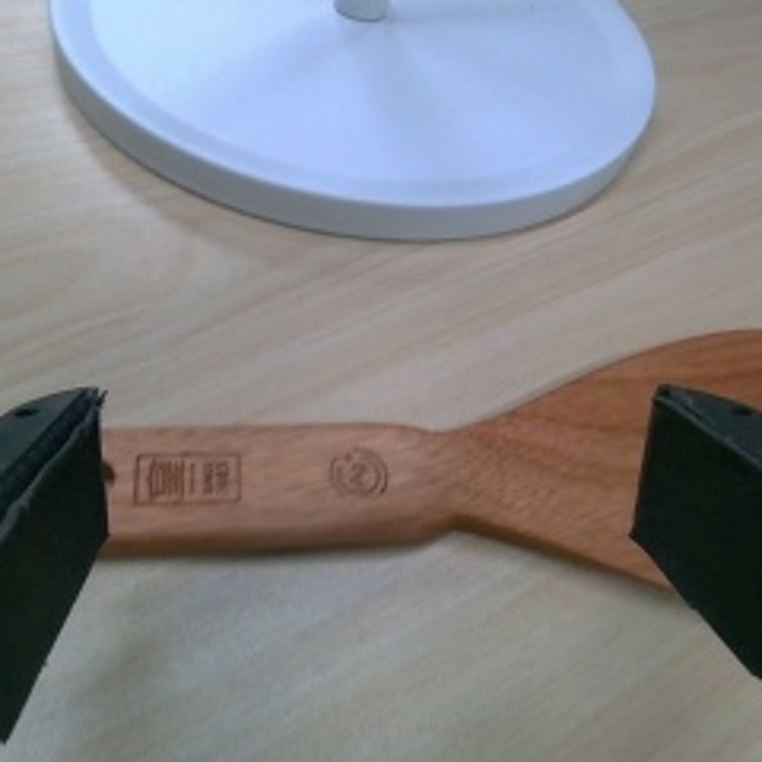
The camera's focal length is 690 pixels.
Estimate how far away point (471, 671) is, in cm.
12.4
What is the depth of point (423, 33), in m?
0.23
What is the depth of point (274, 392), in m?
0.15
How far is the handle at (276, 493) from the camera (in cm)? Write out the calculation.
Real size ≈ 2.4 cm
Opposite edges: (275, 425), (278, 546)
Size in pixels = √((278 - 275)² + (546 - 425)²) = 121 px
Depth = focal length · real size / size in pixels = 690 · 2.4 / 121 = 13.7 cm
